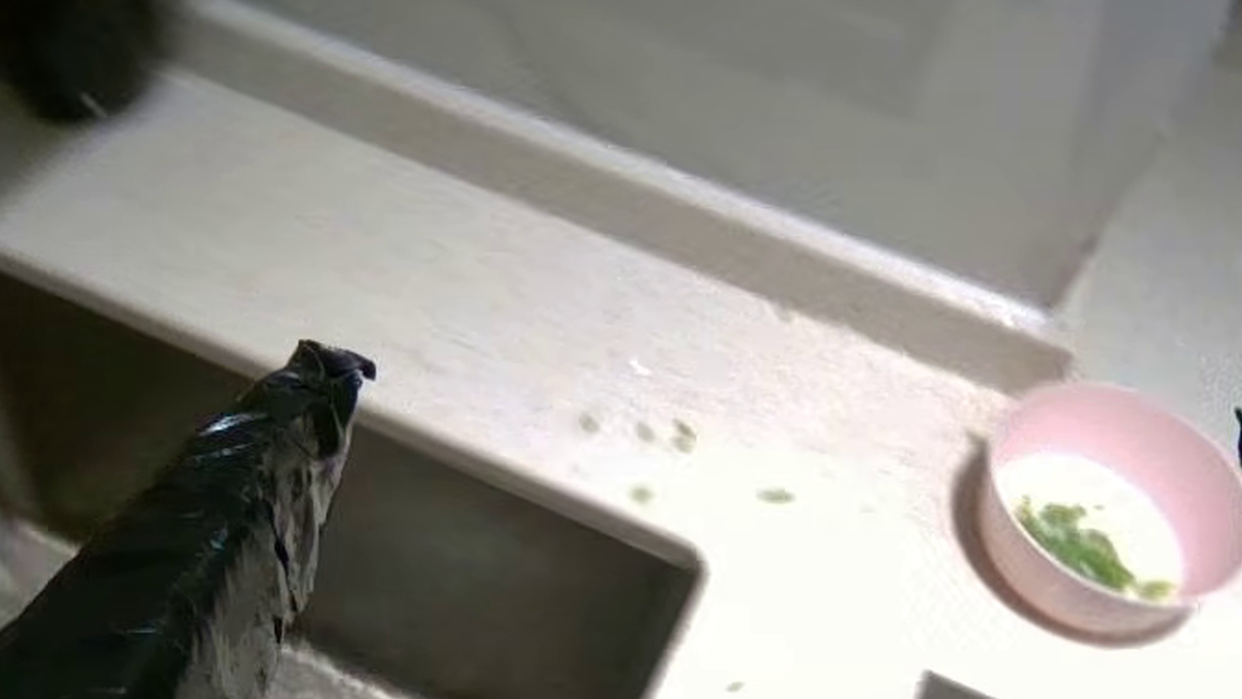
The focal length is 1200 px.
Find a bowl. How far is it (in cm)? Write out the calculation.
Location: (1088, 452)
Edges: (988, 442), (1224, 585)
Size in the image = √((1224 - 988)² + (585 - 442)²) = 276 px
Physical size ≈ 13.1 cm
Distance from the camera = focal length × physical size / size in the image = 1200 × 13.1 / 276 = 57.0 cm
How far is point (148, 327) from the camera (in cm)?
54.2
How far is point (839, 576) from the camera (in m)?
0.535
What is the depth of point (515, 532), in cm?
54.3
